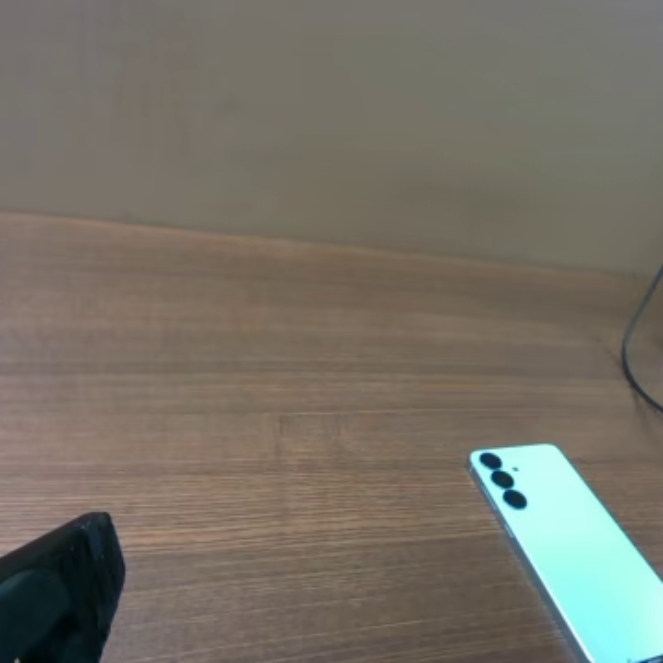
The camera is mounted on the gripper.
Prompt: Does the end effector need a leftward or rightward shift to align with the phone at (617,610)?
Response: right

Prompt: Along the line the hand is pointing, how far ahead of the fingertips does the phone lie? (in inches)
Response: 5.4 inches

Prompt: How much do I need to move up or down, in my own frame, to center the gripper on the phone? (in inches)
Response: down 7.3 inches

